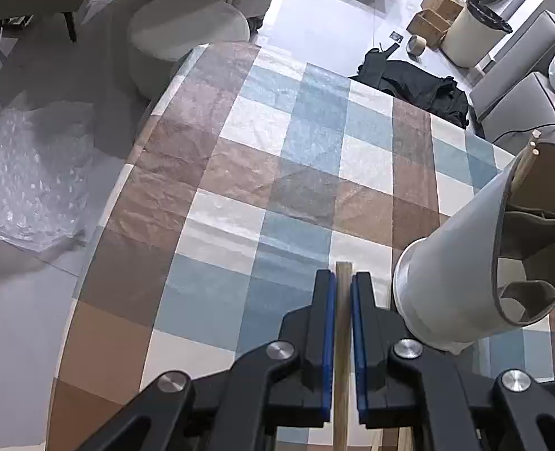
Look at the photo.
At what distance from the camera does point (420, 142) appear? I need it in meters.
0.407 meters
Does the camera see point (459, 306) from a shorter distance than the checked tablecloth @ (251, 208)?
yes
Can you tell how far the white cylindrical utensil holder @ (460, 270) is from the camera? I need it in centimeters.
21.1 centimeters
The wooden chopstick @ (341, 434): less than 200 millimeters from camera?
yes
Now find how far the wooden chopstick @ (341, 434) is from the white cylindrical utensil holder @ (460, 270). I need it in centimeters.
14.1 centimeters
